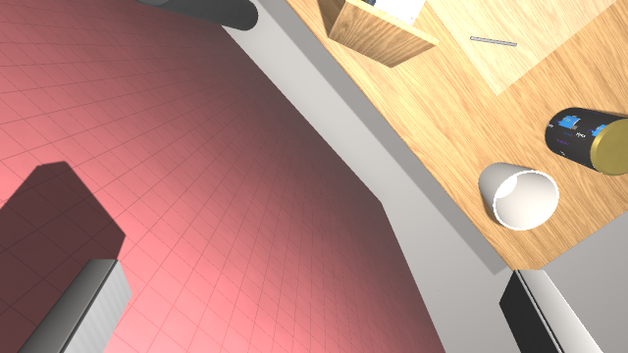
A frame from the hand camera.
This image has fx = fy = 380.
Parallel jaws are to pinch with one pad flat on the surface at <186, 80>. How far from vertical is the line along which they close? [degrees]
About 90 degrees

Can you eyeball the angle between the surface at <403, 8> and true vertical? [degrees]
About 90 degrees

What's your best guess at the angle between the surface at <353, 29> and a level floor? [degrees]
About 79 degrees

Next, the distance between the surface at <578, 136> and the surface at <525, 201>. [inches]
About 4.7 inches

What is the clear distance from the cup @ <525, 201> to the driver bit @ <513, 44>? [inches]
About 6.6 inches

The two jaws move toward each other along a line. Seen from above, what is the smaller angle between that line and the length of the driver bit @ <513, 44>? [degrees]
About 7 degrees

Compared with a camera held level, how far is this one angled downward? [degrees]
About 72 degrees

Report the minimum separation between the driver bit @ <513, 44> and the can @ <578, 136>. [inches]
About 4.8 inches

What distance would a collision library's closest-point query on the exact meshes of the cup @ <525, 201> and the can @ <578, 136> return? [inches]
About 1.7 inches

